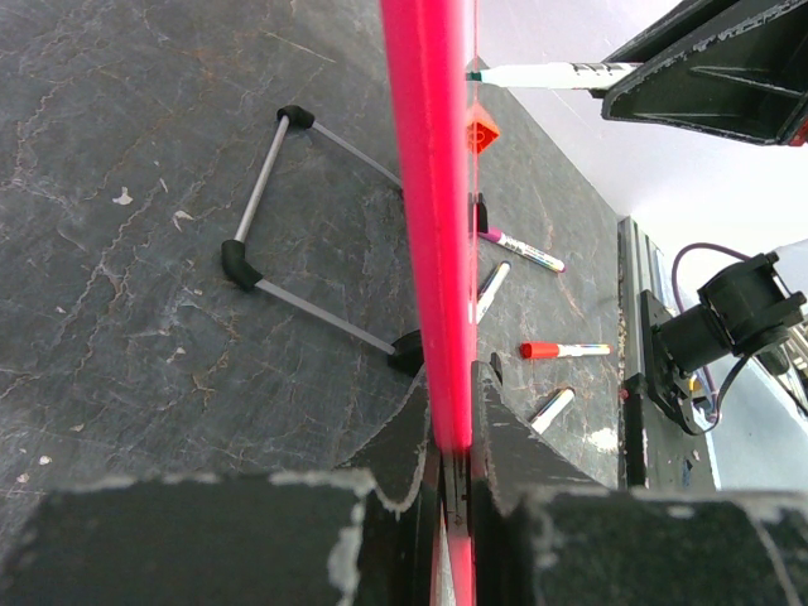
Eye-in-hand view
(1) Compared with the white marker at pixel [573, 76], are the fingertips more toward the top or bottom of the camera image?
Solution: Bottom
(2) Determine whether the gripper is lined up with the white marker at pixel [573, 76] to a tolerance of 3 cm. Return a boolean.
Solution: False
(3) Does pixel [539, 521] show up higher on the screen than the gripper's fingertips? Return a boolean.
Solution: False
